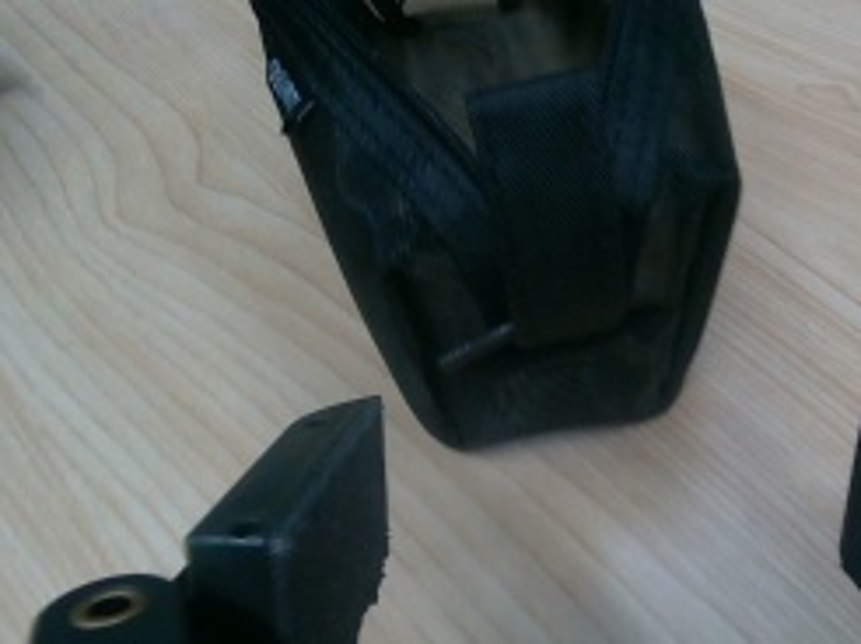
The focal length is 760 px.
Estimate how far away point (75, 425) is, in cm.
18.0
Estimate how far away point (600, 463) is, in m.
0.165
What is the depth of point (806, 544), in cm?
15.1
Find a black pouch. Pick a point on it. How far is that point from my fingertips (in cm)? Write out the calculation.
Where the fingertips would meet: pixel (601, 463), depth ≈ 11.2 cm
Black pouch: pixel (509, 127), depth ≈ 10.6 cm
Ahead = object depth − fingertip depth = 10.6 − 11.2 = -0.6 cm
Right of the fingertips ≈ -1.3 cm
Down from the fingertips ≈ -4.7 cm
Total distance = √(ahead² + right² + down²) = √((-0.6)² + (-1.3)² + (-4.7)²) = 4.9 cm
